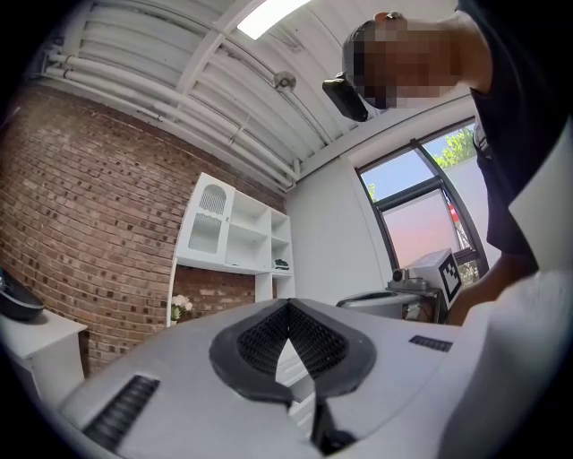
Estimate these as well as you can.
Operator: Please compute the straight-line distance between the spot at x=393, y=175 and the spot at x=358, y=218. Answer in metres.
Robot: 0.93 m
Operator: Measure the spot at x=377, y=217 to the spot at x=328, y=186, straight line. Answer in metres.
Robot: 0.78 m
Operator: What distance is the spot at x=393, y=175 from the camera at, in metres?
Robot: 1.53 m
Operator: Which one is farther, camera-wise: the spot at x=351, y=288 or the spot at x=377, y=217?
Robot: the spot at x=377, y=217
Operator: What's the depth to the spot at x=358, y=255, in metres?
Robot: 1.28 m
